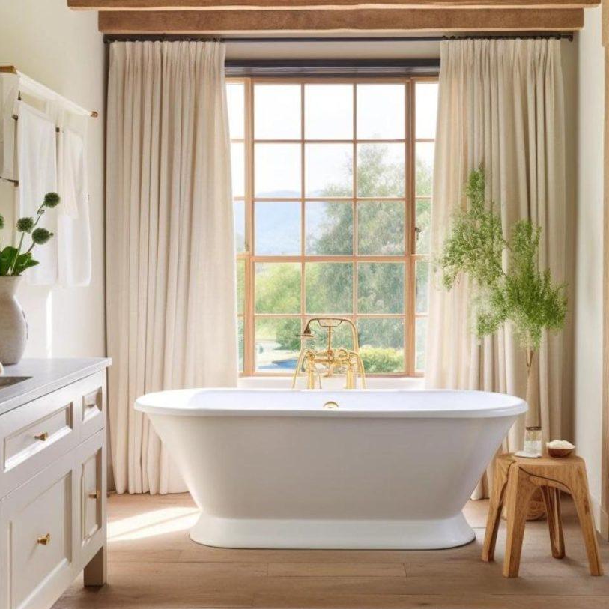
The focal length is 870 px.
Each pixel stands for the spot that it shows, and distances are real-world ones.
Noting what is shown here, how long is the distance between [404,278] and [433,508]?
1.46 meters

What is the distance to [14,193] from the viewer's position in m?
3.46

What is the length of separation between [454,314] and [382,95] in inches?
50.9

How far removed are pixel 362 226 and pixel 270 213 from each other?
20.6 inches

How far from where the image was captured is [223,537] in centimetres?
390

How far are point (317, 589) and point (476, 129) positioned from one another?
2.53m

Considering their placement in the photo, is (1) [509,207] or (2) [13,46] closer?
(2) [13,46]

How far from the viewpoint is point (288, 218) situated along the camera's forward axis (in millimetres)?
4913

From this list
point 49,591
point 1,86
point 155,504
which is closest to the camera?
point 49,591

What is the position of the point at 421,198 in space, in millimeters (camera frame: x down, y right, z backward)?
(-595, 654, -4842)

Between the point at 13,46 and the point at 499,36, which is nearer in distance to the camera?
the point at 13,46

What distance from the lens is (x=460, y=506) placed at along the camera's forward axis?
3946mm

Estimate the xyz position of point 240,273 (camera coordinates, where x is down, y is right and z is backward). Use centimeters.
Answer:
(-18, -36, -494)

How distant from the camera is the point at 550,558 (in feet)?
12.3

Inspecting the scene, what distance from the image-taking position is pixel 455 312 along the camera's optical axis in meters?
4.66

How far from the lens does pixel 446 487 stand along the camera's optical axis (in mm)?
3814

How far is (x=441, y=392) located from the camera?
4446mm

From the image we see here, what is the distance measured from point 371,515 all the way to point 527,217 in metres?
1.82

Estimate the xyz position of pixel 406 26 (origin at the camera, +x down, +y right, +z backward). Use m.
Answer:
(-1.43, 0.52, -4.42)

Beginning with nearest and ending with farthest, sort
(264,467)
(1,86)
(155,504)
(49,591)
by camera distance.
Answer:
(49,591), (1,86), (264,467), (155,504)

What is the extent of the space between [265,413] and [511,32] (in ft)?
8.25

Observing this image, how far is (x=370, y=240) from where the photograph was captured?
16.1ft

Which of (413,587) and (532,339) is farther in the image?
(532,339)
